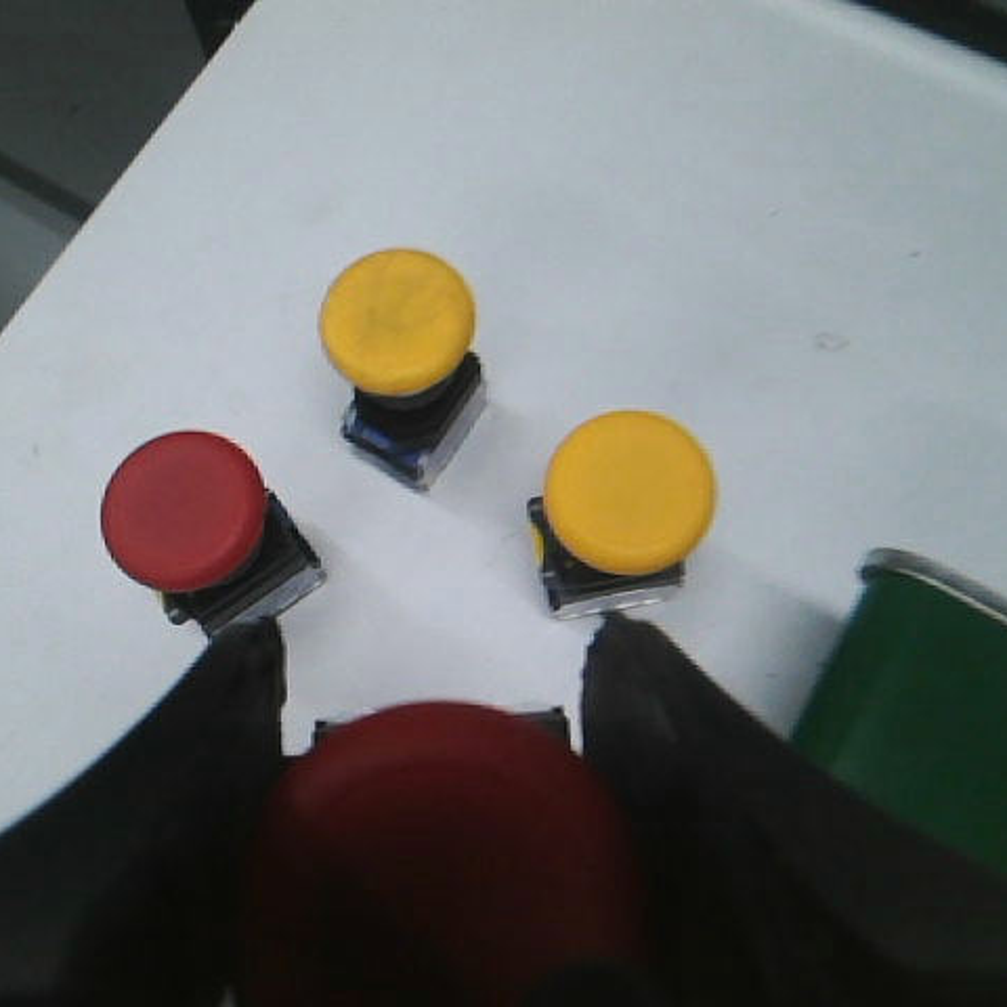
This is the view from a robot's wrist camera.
<question>how far the red cap at column 445, row 854 from the red button at column 185, row 502
Use mm. Number only.</question>
<answer>152</answer>
<question>Planning a pinch grasp: is the red button at column 185, row 502 narrower than the 20 mm finger gap? Write 1 for yes and 0 for no.</question>
<answer>0</answer>
<question>Could you estimate how far the red button at column 185, row 502 is from the camera, in mm? Number only.</question>
<answer>238</answer>
